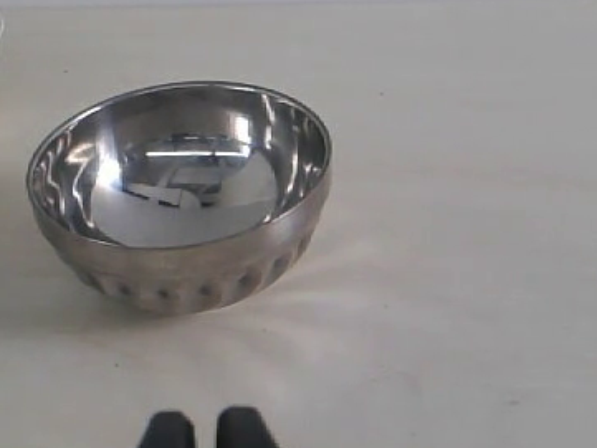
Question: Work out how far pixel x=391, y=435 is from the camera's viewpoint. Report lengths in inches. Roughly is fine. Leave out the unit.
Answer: 12

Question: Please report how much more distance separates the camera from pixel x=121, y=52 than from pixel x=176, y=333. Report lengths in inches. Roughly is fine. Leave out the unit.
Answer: 10

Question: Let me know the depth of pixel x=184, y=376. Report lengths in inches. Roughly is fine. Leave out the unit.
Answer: 14

